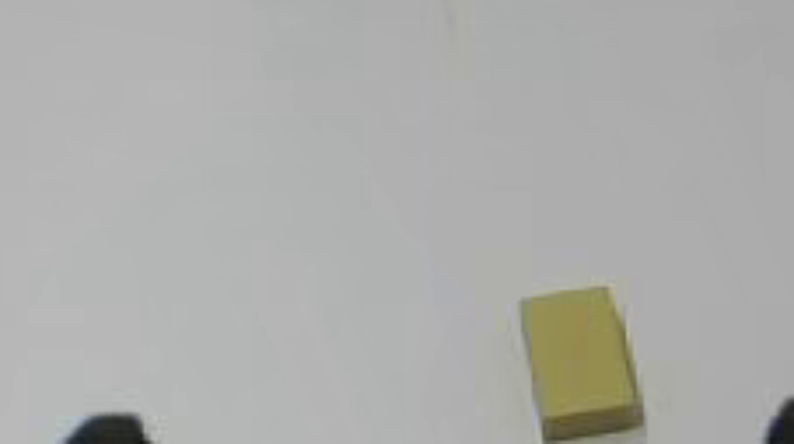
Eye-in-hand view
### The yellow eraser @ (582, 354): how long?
Approx. 3.3 cm

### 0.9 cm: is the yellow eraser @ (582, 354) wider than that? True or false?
True

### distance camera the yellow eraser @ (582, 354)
Approx. 37.3 cm

